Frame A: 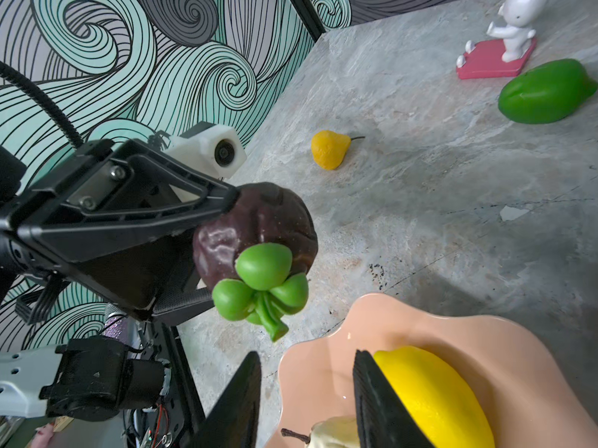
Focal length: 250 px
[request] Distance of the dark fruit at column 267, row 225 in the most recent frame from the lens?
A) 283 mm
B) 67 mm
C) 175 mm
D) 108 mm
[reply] D)
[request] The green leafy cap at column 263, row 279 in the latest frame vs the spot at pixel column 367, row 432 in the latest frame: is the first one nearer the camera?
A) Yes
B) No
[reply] B)
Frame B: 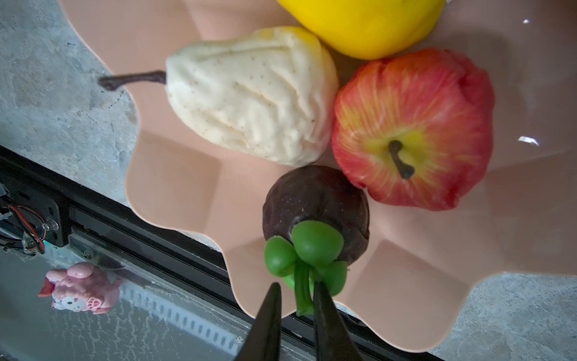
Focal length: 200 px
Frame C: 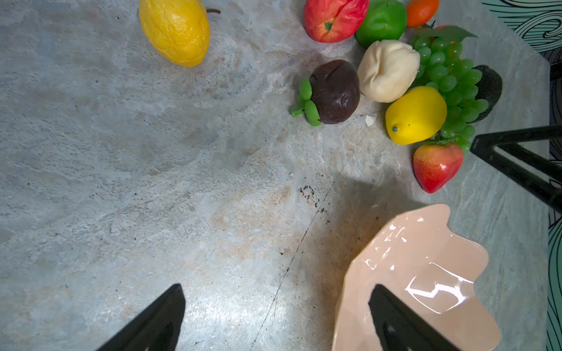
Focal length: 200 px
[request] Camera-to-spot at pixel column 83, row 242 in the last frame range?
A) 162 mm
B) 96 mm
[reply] A)
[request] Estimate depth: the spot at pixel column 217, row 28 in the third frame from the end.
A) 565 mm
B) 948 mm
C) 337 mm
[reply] A)
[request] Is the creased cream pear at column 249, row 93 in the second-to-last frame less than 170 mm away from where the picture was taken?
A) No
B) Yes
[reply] B)
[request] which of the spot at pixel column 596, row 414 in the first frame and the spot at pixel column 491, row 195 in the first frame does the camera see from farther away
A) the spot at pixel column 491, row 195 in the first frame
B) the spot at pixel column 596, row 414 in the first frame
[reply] A)
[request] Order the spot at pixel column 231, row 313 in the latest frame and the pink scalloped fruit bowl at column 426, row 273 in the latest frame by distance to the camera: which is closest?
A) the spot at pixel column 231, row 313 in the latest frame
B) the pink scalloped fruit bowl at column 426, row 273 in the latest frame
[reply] A)
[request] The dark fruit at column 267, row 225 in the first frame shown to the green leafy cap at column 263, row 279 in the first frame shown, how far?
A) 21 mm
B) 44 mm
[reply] A)
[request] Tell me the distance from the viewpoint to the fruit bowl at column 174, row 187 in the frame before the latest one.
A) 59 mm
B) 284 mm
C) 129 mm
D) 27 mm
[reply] C)
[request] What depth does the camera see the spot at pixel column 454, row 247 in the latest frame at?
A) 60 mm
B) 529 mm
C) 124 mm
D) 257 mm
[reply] D)
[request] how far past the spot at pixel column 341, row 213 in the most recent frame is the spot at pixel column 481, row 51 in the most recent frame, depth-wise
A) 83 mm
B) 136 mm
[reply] B)
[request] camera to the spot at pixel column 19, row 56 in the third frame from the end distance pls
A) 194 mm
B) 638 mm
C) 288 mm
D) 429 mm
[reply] D)
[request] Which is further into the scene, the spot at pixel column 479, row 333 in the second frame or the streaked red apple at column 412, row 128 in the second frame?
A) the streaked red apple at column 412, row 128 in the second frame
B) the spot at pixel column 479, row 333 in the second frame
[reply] B)
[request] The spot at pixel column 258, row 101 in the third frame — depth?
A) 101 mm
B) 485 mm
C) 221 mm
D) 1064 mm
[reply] C)
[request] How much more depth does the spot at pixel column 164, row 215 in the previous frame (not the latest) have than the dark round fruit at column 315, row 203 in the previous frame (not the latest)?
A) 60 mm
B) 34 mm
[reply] B)
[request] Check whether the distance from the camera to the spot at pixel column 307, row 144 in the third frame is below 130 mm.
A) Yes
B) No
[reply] B)
